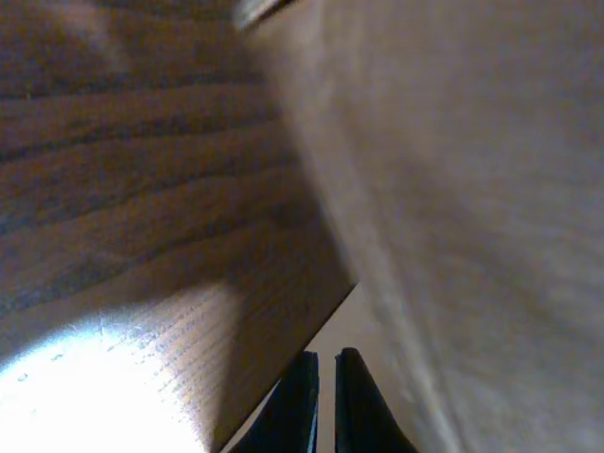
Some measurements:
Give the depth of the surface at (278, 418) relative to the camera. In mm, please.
63 millimetres
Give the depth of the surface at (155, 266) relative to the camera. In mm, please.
94 millimetres
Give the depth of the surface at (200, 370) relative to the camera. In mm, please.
117 millimetres
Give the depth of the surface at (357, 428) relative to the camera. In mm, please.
60 millimetres
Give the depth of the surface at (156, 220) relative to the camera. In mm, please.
90 millimetres
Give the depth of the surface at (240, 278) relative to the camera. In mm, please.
121 millimetres
